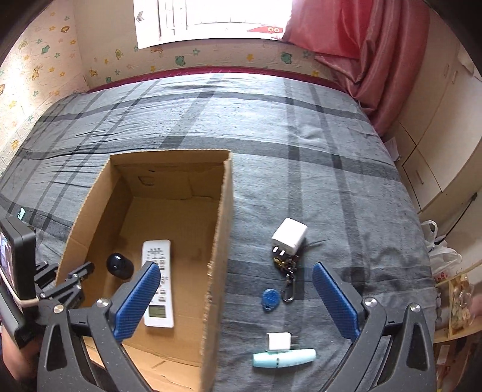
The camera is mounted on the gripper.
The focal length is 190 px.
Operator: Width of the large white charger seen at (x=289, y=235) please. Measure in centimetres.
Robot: 4.5 centimetres.
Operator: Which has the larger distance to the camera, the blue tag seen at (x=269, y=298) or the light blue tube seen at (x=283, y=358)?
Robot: The blue tag.
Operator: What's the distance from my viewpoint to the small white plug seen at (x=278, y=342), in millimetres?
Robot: 194 millimetres.
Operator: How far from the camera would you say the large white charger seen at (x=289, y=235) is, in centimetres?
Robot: 28.2 centimetres.
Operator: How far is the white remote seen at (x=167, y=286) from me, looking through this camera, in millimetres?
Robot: 235 millimetres.
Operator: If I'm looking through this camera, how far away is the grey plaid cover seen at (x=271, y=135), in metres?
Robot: 0.456 metres.
